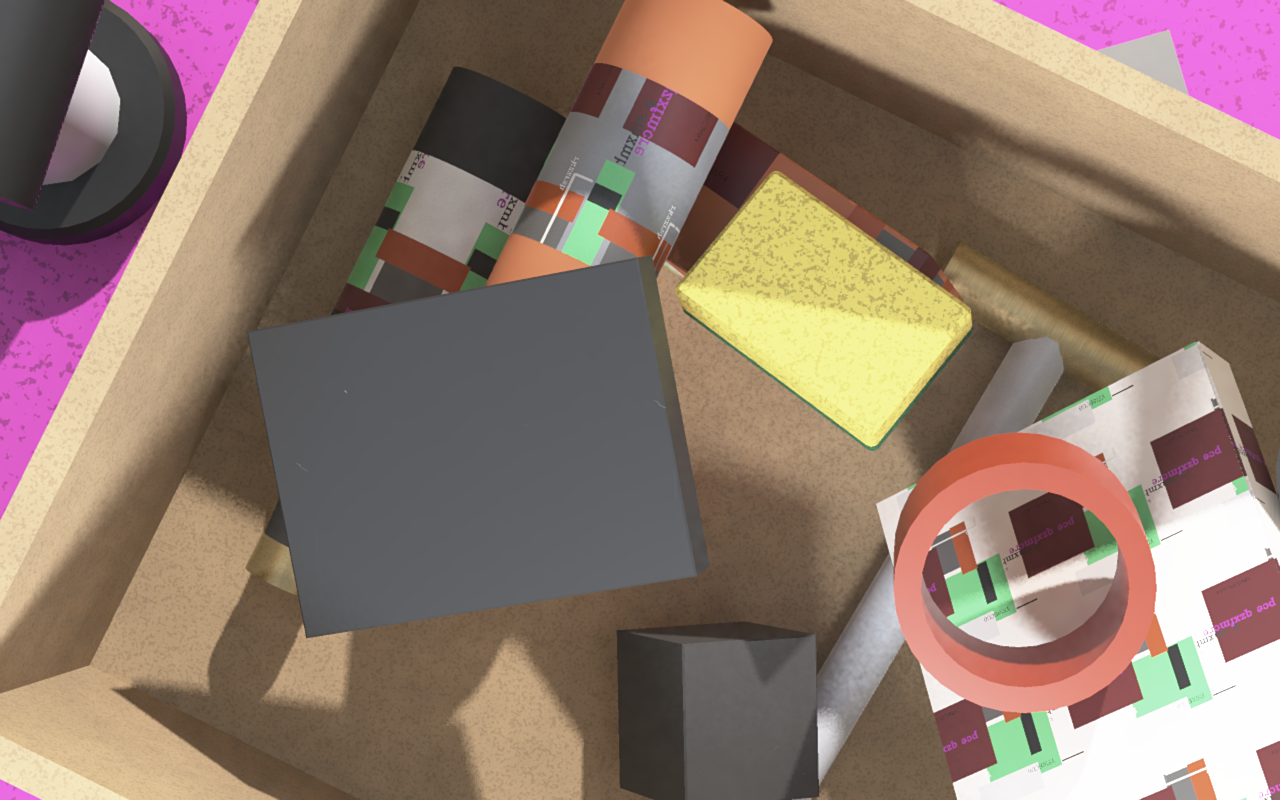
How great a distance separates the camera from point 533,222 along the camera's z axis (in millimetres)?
965

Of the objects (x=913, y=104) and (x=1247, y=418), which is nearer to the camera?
(x=1247, y=418)

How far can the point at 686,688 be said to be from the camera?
100.0 cm

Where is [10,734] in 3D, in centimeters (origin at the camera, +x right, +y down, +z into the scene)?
(-22.3, 11.9, 88.1)

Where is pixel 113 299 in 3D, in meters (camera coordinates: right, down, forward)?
(-0.186, -0.035, 0.877)

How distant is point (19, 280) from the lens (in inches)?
43.22

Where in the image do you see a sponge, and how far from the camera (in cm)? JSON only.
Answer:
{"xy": [825, 310], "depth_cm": 95.4}

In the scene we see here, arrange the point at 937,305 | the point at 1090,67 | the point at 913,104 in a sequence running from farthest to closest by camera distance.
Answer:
the point at 913,104 → the point at 937,305 → the point at 1090,67

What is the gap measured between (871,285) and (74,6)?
318 mm

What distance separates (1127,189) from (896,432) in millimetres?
153

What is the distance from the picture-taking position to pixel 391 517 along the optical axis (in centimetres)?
93.9

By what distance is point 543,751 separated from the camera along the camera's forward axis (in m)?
1.086

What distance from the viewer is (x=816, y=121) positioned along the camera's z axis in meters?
1.095

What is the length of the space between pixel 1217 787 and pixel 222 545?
0.440m

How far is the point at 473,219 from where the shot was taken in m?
1.036

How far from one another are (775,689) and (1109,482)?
17.6 centimetres

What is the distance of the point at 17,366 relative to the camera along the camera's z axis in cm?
109.7

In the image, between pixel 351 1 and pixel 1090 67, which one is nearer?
pixel 1090 67
